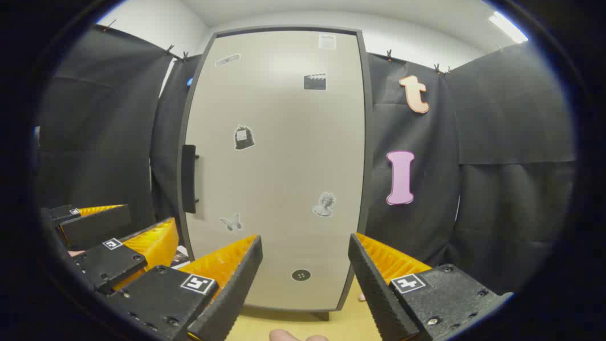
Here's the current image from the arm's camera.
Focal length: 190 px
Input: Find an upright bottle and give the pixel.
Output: The camera can't see the upright bottle from here.
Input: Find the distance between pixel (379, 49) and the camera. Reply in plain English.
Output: The z-distance from the camera to pixel (379, 49) is 86 cm.
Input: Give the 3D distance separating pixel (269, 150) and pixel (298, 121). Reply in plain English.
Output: The Euclidean distance from pixel (269, 150) to pixel (298, 121) measures 8 cm.
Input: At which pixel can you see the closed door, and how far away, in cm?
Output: (278, 174), 33 cm
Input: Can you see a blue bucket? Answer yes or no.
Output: no
